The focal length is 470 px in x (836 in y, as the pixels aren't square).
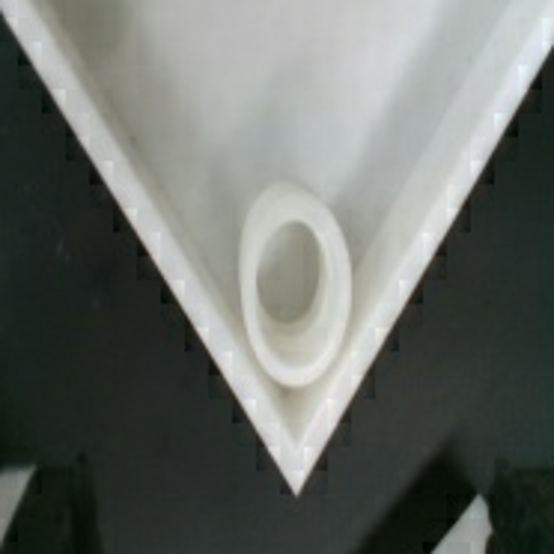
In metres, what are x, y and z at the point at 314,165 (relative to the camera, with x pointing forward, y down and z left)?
(0.163, -0.022, -0.013)

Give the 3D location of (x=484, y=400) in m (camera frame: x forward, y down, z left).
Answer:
(0.183, 0.026, -0.078)

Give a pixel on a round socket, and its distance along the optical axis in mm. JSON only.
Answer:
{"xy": [296, 284], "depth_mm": 166}

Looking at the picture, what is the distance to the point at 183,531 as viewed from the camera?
0.560 ft

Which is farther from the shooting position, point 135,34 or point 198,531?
point 198,531

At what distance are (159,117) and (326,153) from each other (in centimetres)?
5.7

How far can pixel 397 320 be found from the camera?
17.4 cm

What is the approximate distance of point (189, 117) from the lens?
0.156 meters

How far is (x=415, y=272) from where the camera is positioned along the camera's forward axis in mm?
143

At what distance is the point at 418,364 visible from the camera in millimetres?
177

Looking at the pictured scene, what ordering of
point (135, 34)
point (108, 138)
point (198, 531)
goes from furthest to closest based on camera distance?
1. point (198, 531)
2. point (135, 34)
3. point (108, 138)

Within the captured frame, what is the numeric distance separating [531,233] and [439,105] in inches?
1.83

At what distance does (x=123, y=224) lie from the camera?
0.157 metres

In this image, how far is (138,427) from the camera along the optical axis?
0.165 meters

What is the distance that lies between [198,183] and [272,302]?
0.035m

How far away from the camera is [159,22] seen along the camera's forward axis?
0.151 metres

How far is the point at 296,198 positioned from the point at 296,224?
24mm
